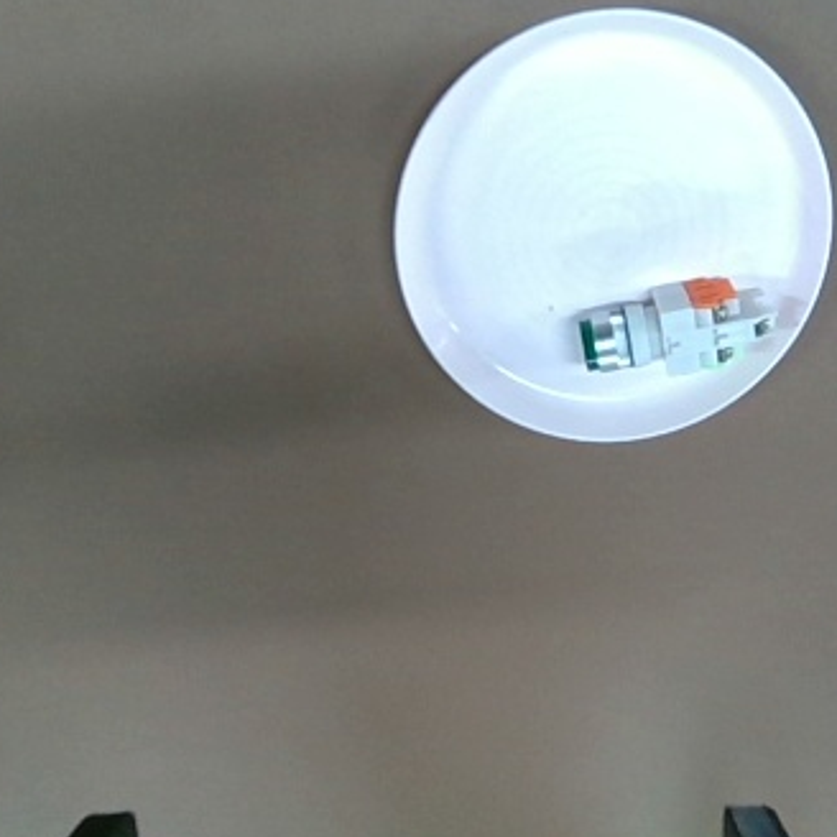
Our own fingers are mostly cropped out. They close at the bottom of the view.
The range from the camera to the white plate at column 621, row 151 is 0.41 m.
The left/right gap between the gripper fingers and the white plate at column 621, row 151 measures 0.06 m right.
